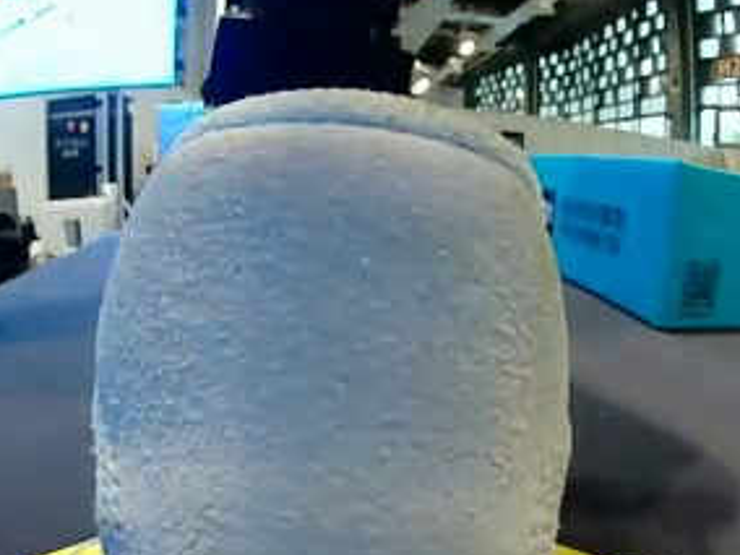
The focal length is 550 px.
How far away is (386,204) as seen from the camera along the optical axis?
63 millimetres

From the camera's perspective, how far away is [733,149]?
16.774 feet

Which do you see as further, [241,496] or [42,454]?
[42,454]

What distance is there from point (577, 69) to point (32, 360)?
8.143 m

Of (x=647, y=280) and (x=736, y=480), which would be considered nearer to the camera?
(x=736, y=480)

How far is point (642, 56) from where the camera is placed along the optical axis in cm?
621.2

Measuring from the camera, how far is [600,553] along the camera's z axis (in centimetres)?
15.7

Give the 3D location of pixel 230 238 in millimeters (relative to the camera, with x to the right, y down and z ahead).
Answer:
(-16, -5, 61)

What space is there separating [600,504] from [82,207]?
14.792ft

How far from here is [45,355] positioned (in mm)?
316

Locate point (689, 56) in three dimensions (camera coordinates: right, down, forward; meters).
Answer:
(3.941, -2.801, 5.538)

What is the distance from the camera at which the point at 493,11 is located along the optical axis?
23.068ft

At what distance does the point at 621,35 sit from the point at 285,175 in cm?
809.1

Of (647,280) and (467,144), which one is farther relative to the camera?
(647,280)

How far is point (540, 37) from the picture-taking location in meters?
7.179

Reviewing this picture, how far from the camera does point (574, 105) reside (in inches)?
278.79

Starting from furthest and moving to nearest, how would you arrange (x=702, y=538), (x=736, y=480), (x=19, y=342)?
(x=19, y=342)
(x=736, y=480)
(x=702, y=538)

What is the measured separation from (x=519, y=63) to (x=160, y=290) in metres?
8.047

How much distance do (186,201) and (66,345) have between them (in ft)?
1.110

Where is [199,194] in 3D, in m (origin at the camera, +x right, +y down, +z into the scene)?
(-0.020, -0.010, 0.063)

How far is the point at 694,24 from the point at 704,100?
0.999 m

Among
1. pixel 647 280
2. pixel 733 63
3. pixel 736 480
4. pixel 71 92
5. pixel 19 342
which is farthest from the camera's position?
pixel 733 63

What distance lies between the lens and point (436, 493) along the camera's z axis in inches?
2.21
